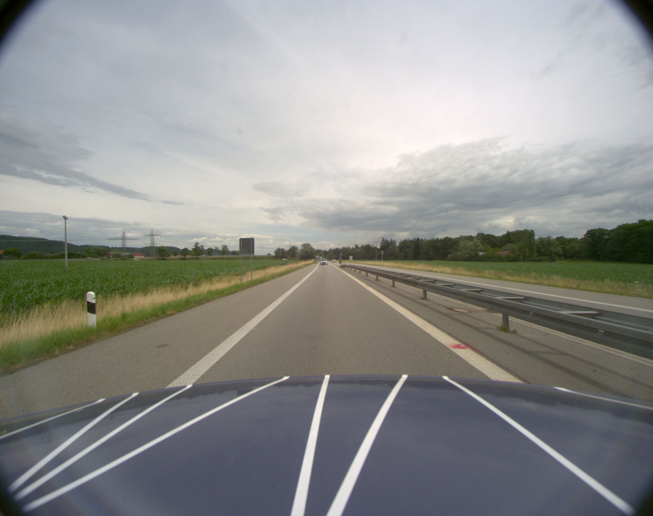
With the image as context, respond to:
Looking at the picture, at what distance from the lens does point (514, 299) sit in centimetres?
962

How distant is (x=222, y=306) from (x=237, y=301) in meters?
0.95

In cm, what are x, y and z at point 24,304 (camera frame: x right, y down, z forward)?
(-1678, 241, 1267)

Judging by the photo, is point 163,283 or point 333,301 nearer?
point 333,301

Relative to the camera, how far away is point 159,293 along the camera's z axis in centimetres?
1776

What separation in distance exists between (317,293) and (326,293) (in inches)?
17.7

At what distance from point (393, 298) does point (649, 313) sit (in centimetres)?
767

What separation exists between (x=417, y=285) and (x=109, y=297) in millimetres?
21178

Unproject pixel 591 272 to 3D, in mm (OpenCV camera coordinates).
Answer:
(49870, 2253, 43391)

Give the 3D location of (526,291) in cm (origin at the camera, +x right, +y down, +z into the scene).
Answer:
(1024, 158, 1183)

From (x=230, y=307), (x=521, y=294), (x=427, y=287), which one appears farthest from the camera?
(x=521, y=294)

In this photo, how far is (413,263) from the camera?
233 feet

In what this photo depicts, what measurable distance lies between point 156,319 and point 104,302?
40.6 feet

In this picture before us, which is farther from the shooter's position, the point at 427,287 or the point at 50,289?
the point at 50,289

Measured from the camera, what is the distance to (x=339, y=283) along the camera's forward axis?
15641 mm

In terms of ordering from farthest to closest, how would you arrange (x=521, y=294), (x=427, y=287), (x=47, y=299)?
(x=47, y=299), (x=521, y=294), (x=427, y=287)

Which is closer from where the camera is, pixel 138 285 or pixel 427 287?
pixel 427 287

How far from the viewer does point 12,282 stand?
2086cm

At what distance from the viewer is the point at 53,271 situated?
3410 centimetres

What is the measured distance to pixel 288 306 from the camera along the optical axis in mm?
8303

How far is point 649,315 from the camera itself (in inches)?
271

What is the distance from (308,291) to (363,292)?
9.53ft

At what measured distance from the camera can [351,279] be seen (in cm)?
1841
